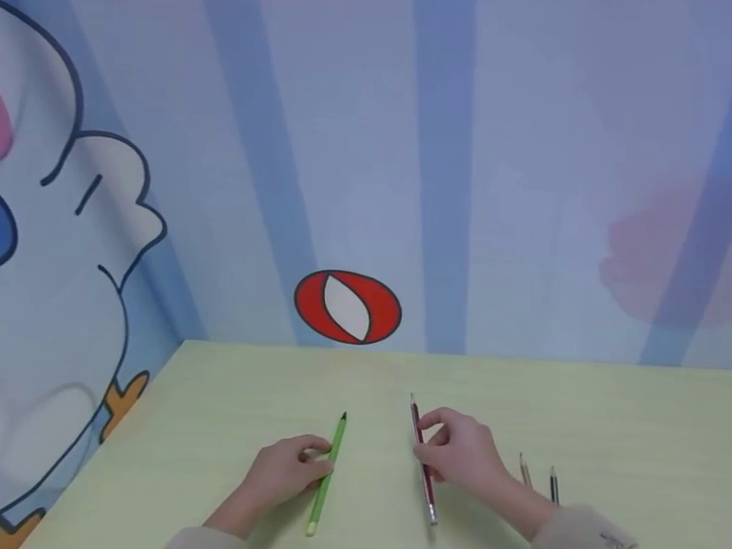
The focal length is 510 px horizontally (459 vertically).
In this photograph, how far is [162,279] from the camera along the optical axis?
0.709 meters

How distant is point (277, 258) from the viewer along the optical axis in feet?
2.136

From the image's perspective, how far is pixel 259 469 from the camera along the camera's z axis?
1.593 feet

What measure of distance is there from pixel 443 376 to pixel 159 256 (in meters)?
0.401

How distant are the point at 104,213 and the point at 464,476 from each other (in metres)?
0.491

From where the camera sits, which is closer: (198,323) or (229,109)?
(229,109)

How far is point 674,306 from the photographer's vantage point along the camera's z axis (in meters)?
0.571

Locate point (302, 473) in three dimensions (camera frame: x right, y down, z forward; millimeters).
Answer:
(-60, 213, 496)

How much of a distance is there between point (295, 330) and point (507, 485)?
0.395 metres

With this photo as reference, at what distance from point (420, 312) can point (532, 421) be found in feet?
0.666

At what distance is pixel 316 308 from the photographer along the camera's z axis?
2.261ft

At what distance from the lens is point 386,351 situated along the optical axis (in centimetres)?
71.2

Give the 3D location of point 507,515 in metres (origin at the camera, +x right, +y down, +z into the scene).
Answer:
(0.116, 0.220, 0.399)

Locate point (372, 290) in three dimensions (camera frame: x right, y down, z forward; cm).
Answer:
(0.9, 2.3, 65.1)

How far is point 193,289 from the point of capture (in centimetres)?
72.1

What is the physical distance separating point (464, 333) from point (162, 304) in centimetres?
40.2

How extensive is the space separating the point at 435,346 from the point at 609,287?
243 mm

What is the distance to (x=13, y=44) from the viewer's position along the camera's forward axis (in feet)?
1.644

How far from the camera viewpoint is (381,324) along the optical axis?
0.680 meters
